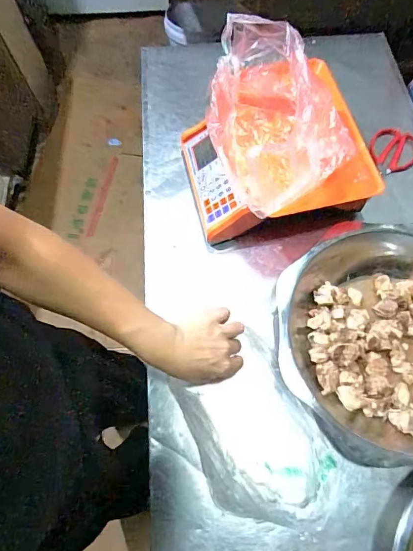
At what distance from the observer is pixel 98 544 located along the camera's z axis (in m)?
1.305

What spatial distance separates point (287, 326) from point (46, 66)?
184.2 cm

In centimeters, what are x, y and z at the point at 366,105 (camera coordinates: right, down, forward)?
(36.1, -38.6, 84.4)

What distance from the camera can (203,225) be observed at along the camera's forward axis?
2.286 ft

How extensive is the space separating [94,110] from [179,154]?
133.3 cm

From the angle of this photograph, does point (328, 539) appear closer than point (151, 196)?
Yes

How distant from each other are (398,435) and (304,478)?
0.148m

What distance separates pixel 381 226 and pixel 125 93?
172.1 cm

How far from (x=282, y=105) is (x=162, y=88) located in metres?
0.337

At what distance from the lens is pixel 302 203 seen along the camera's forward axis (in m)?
0.596

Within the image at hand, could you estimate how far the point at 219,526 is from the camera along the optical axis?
0.545 m

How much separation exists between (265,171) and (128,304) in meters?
0.327

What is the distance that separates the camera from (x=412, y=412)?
21.97 inches

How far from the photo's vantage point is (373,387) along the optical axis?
1.889 feet

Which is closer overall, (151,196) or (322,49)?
(151,196)

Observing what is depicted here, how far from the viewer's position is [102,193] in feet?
5.814

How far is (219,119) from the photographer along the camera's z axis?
24.30 inches

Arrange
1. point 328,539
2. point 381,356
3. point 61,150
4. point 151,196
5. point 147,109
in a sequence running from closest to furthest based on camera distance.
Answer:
point 328,539 → point 381,356 → point 151,196 → point 147,109 → point 61,150

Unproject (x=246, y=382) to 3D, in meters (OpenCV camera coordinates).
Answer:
(0.063, 0.164, 0.609)

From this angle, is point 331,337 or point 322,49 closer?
point 331,337

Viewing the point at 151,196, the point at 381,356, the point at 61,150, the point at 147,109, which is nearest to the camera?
the point at 381,356

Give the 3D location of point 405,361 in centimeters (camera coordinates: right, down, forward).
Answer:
(31.1, 13.3, 60.1)

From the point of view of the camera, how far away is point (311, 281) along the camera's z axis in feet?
2.170
